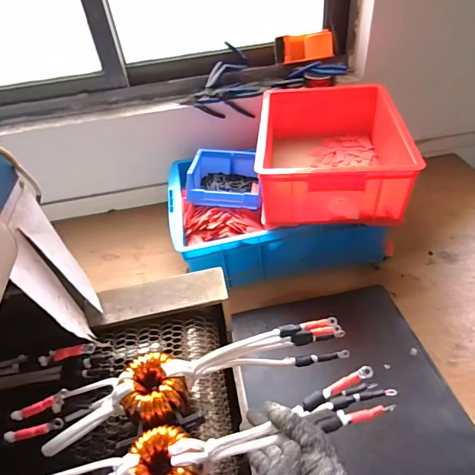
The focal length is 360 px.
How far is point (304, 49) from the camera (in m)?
0.96
